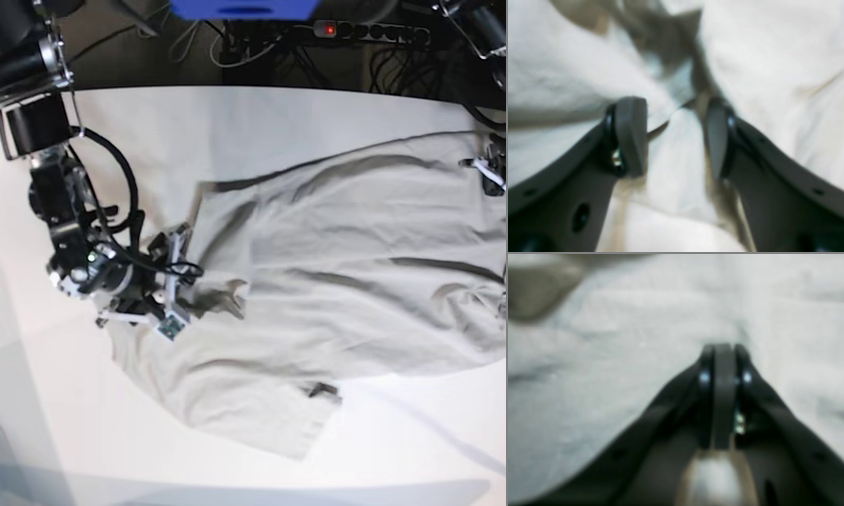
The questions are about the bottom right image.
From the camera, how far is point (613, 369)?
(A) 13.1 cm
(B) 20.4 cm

A

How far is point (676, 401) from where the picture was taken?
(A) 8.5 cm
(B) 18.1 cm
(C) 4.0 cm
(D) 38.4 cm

A

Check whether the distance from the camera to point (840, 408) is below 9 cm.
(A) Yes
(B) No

B

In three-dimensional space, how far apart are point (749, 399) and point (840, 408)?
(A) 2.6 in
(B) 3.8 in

A

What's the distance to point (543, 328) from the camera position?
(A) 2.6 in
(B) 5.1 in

B

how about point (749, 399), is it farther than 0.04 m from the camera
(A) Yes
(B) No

A

